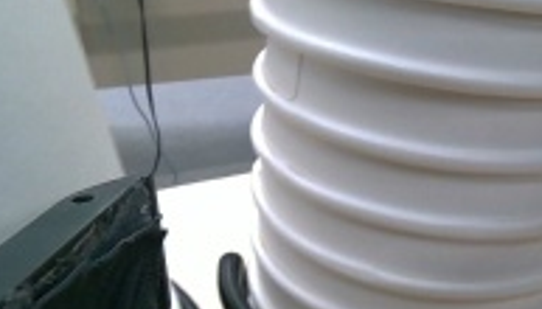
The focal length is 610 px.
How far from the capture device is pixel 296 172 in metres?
0.126

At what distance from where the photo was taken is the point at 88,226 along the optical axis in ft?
0.265

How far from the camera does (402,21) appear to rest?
0.327 ft

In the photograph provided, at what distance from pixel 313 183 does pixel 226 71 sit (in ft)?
5.072

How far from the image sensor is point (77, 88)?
10.8 cm

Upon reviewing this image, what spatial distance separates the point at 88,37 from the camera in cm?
151.7

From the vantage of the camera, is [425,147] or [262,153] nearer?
[425,147]

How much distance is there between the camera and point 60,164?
0.087 m

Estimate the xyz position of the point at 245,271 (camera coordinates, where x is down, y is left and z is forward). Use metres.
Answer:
(0.032, 0.006, 0.170)

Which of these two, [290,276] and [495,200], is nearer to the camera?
[495,200]

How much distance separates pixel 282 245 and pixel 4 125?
0.207 ft

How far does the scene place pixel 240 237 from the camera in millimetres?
412

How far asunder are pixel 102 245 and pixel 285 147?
0.175ft

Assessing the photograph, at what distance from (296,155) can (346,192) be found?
14 mm

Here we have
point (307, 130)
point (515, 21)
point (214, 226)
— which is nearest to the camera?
point (515, 21)

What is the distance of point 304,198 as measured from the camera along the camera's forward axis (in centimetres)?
12.6

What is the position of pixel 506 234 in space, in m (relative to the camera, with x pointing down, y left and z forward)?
(0.015, -0.044, 0.109)

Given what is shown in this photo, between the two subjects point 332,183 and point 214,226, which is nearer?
point 332,183

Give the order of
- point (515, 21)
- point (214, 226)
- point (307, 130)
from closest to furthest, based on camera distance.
1. point (515, 21)
2. point (307, 130)
3. point (214, 226)

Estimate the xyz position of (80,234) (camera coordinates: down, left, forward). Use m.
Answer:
(0.010, 0.022, 0.079)

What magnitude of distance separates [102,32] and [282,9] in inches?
57.83

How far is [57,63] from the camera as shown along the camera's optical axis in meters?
0.104
